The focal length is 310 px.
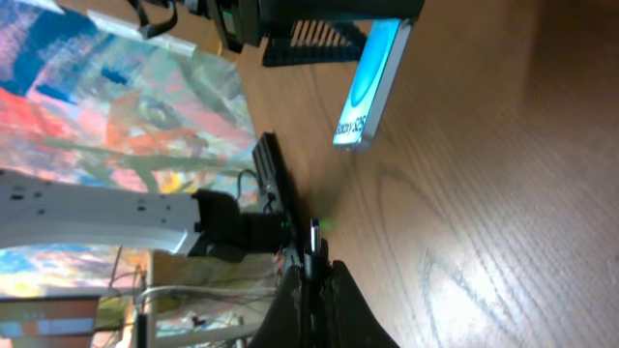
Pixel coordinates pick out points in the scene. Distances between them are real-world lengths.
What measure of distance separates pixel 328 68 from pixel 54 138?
872 millimetres

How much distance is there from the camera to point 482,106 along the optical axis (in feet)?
0.908

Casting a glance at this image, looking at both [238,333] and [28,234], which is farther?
[238,333]

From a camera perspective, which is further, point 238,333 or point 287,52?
point 238,333

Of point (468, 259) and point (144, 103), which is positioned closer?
point (468, 259)

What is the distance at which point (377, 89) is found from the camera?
0.159 m

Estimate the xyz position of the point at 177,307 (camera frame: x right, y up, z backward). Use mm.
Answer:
(-665, -697, -1603)

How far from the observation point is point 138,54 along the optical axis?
30.79 inches

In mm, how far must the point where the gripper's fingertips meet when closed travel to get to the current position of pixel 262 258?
396

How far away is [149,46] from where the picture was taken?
2.540 ft

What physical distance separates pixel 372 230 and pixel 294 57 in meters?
0.229

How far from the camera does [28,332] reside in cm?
137.9

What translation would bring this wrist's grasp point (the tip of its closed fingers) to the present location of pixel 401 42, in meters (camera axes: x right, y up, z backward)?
(0.048, 0.100, -0.061)

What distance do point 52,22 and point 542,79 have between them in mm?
894

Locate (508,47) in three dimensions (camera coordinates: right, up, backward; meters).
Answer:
(0.171, 0.106, -0.263)

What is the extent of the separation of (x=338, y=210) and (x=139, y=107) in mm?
744

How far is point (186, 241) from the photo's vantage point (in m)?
0.376

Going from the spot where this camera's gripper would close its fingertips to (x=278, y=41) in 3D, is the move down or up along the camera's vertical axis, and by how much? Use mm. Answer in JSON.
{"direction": "up", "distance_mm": 126}

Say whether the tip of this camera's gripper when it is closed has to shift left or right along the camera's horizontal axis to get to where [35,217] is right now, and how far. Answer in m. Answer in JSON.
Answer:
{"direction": "left", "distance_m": 0.247}

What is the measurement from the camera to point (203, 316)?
6.438 ft

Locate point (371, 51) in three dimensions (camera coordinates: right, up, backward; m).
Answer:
(0.038, 0.070, -0.181)

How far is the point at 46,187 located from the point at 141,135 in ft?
2.408

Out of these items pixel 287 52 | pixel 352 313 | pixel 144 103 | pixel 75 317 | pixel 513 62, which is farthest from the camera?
pixel 75 317

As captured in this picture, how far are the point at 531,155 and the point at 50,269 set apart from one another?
1.797 m

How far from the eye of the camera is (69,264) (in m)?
1.394

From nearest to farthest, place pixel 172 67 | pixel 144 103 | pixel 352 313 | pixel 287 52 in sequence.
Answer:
pixel 352 313
pixel 287 52
pixel 172 67
pixel 144 103

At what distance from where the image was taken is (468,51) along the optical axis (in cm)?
29.2
